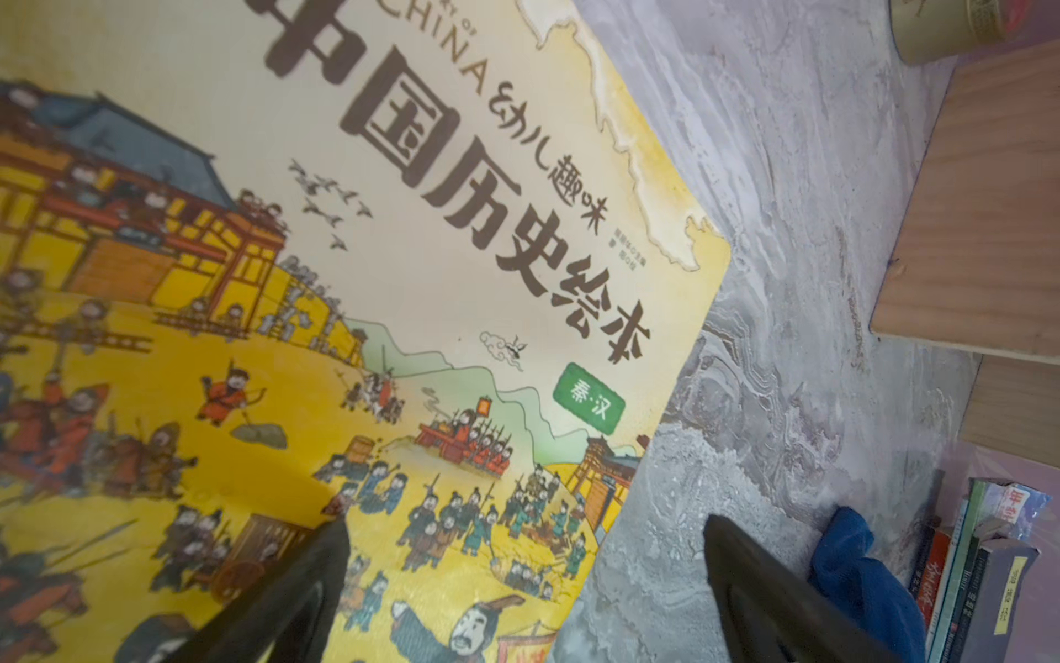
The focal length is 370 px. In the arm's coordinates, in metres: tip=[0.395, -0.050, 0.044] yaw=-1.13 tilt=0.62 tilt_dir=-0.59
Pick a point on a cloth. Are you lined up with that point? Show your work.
Cloth: pixel (852, 578)
Spot straight below the gripper: (478, 479)
Gap right in the picture ≈ 0.278 m
Gap up in the picture ≈ -0.149 m
Picture right, in the arm's axes = (cos(yaw), sin(yaw)) = (cos(-1.13), sin(-1.13)) = (0.427, -0.904)
Picture up, in the arm's axes = (-sin(yaw), cos(yaw)) = (0.904, 0.427)
Move = gap right · picture right + gap up · picture up = 0.278 · (0.427, -0.904) + (-0.149) · (0.904, 0.427) = (-0.016, -0.315) m
New position = tip + move = (0.395, -0.050) + (-0.016, -0.315) = (0.379, -0.365) m
Length of the move = √((-0.016)² + (-0.315)²) = 0.315 m
Lined up (within 0.02 m)? 0.315 ≥ 0.02, so no
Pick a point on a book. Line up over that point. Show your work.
Book: pixel (366, 254)
Spot straight below the gripper: (478, 479)
Gap right in the picture ≈ -0.029 m
Gap up in the picture ≈ 0.067 m
Picture right, in the arm's axes = (cos(yaw), sin(yaw)) = (cos(-1.13), sin(-1.13)) = (0.427, -0.904)
Picture up, in the arm's axes = (-sin(yaw), cos(yaw)) = (0.904, 0.427)
Move = gap right · picture right + gap up · picture up = -0.029 · (0.427, -0.904) + 0.067 · (0.904, 0.427) = (0.048, 0.055) m
New position = tip + move = (0.395, -0.050) + (0.048, 0.055) = (0.443, 0.005) m
Length of the move = √(0.048² + 0.055²) = 0.073 m
Lined up to begin with (within 0.02 m)? 0.073 ≥ 0.02, so no
